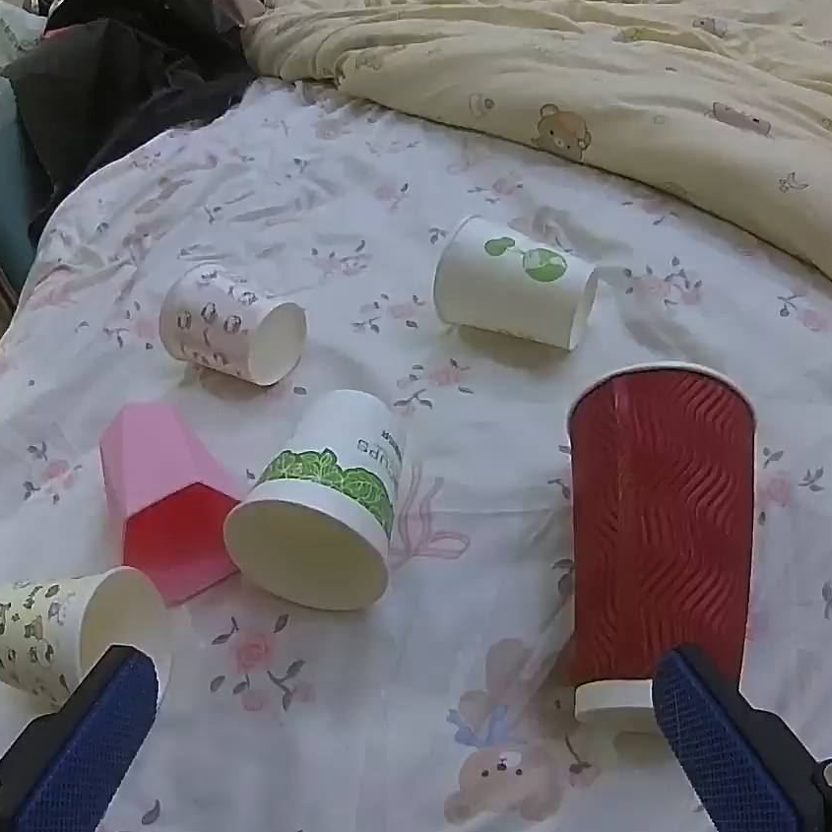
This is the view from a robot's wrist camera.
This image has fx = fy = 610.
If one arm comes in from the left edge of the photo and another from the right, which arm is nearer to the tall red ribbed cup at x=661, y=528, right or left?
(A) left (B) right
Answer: (B) right
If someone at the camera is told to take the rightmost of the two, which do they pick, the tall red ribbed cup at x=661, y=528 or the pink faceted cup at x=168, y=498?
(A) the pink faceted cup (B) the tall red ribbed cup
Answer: (B) the tall red ribbed cup
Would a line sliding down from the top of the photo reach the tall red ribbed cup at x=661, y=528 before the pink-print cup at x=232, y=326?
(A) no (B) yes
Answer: (A) no
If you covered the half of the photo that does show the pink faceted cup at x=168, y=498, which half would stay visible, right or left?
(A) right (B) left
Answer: (A) right
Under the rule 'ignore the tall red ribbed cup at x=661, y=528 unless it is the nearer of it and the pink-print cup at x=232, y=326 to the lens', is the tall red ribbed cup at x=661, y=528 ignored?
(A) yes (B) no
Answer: (B) no
